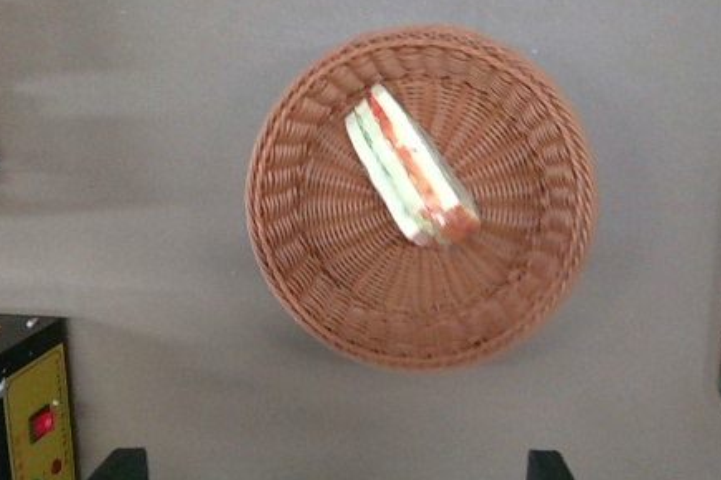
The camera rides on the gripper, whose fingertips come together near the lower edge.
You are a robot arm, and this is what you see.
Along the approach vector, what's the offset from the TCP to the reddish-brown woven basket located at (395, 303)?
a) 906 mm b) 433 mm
b
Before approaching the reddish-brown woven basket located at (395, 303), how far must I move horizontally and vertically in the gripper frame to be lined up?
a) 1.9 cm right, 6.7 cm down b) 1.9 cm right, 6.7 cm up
a
